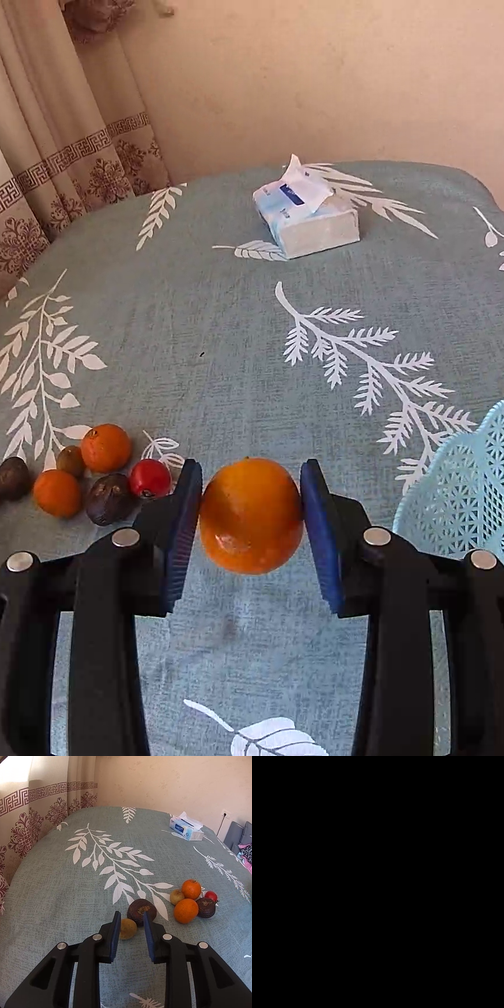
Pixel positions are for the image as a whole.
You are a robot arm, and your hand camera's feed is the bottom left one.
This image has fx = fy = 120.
[request] Estimate how far from the lens the red fruit at pixel (211, 895) is.
A) 10.5 cm B) 6.0 cm C) 18.5 cm D) 3.4 cm
[reply] C
[request] How far from the spot at (66, 881) is the small yellow-brown fruit at pixel (127, 929)?
A) 13.6 cm B) 25.3 cm C) 3.9 cm D) 7.3 cm
[reply] A
[request] Checking: how far is the small yellow-brown fruit at pixel (127, 929) from my camera right now?
A) 25.2 cm B) 13.4 cm
[reply] B
